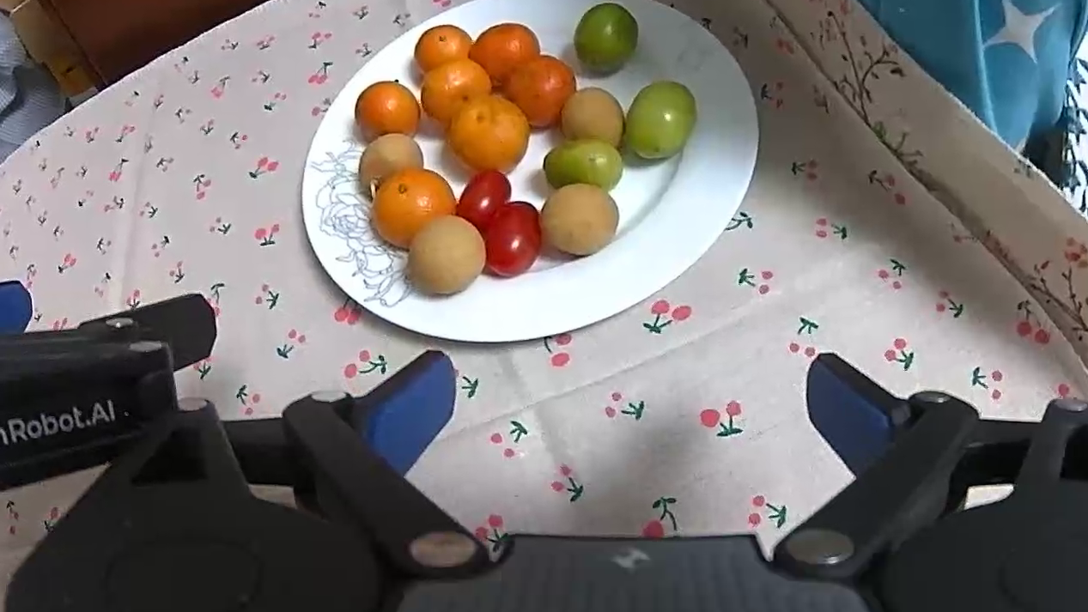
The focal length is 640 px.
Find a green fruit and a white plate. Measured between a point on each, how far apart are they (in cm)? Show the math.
Green fruit: at (660, 119), depth ≈ 25.7 cm
White plate: at (674, 204), depth ≈ 25.1 cm
Gap in the image plane ≈ 3.5 cm
Depth gap = 25.7 − 25.1 = 0.6 cm
Total distance = √(gap in the image plane² + depth gap²) = √(3.5² + 0.6²) = 3.6 cm
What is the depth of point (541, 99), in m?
0.271
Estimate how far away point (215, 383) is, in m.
0.226
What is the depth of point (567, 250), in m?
0.235
